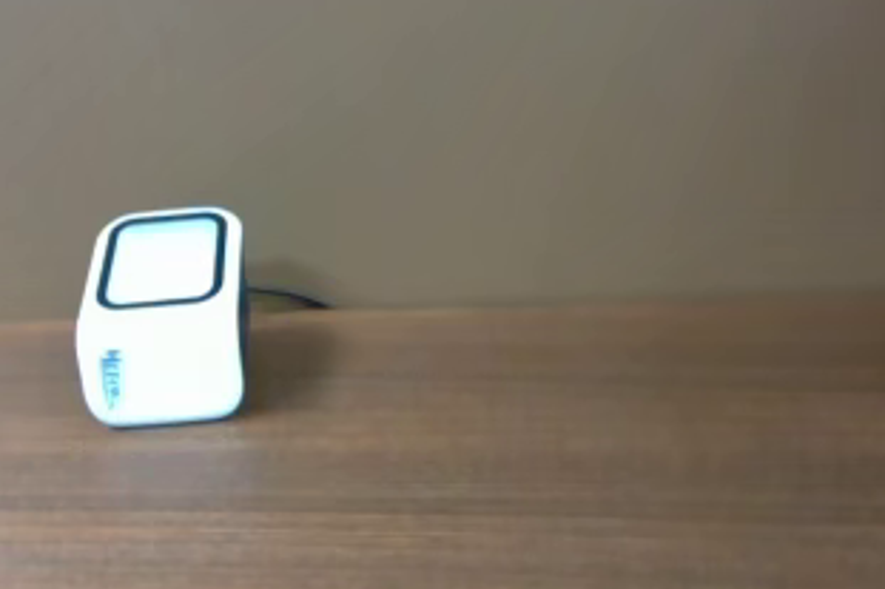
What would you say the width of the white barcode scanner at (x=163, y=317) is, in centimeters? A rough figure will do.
9 cm
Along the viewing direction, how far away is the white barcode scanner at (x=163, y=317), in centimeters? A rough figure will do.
50 cm
